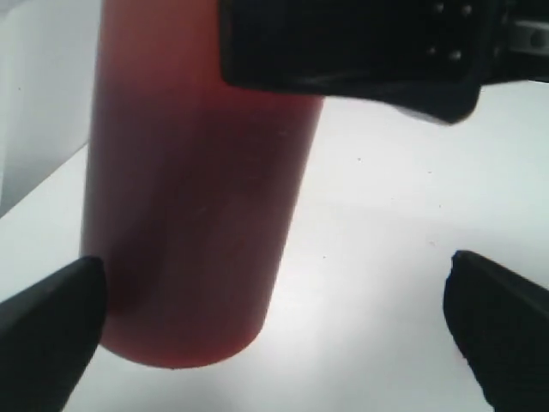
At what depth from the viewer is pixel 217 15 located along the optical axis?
0.253ft

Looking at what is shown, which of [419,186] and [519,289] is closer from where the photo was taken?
[519,289]

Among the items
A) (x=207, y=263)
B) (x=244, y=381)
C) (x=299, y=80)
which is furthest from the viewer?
(x=244, y=381)

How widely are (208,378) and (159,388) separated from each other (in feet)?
0.074

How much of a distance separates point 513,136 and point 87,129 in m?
0.423

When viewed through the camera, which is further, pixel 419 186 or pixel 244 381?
pixel 419 186

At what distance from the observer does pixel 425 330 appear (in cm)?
23.6

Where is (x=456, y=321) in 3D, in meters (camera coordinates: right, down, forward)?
(0.043, 0.032, 0.101)

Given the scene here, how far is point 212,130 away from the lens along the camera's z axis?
85 millimetres

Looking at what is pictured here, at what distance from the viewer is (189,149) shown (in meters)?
0.087

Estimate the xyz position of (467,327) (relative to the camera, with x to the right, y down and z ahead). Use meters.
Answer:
(0.044, 0.032, 0.097)

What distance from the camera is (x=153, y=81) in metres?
0.083

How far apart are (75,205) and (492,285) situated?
0.948 feet

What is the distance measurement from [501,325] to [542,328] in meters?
0.011

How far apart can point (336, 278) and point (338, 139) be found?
0.189 meters

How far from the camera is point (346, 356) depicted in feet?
0.720

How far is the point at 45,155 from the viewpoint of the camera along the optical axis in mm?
332

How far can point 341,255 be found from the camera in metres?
0.282

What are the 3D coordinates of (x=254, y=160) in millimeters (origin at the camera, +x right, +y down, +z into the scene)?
(-4, -6, 91)

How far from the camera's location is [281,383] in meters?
0.205

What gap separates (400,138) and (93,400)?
1.138 ft

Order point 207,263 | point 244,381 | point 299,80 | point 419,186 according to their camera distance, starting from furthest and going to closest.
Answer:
point 419,186 > point 244,381 > point 207,263 > point 299,80

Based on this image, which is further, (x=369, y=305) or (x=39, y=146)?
(x=39, y=146)
